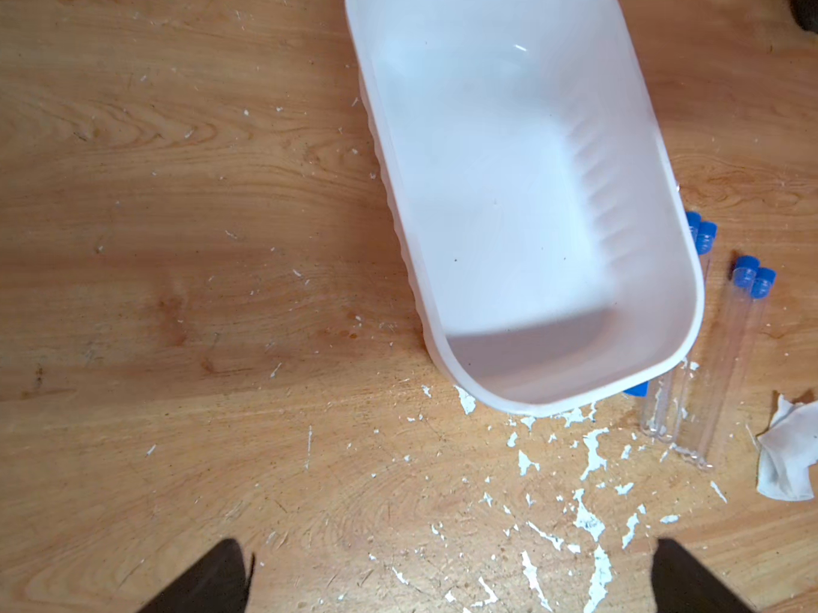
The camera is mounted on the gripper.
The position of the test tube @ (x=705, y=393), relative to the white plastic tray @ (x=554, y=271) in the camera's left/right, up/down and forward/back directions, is 0.117 m right, 0.082 m down and 0.018 m forward.
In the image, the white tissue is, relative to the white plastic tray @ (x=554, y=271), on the right.
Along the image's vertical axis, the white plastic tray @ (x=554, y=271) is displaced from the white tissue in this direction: up.
